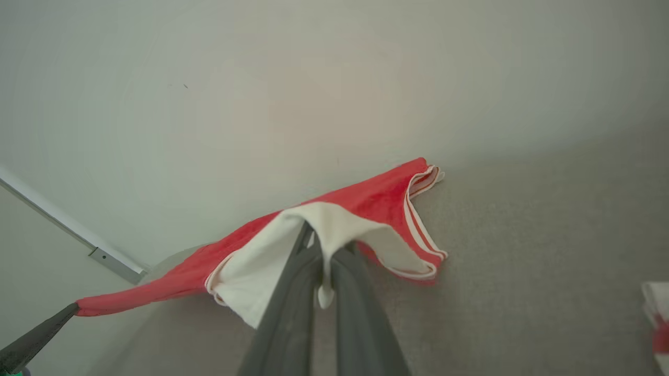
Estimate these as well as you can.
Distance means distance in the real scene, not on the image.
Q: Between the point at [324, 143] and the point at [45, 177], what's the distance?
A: approx 897 mm
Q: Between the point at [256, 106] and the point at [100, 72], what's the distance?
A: approx 346 mm
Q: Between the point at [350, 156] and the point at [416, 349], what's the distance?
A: approx 346 mm
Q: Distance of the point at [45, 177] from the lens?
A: Depth: 738 mm.
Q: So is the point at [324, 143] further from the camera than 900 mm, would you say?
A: no
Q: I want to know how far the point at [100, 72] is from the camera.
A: Its depth is about 499 mm.
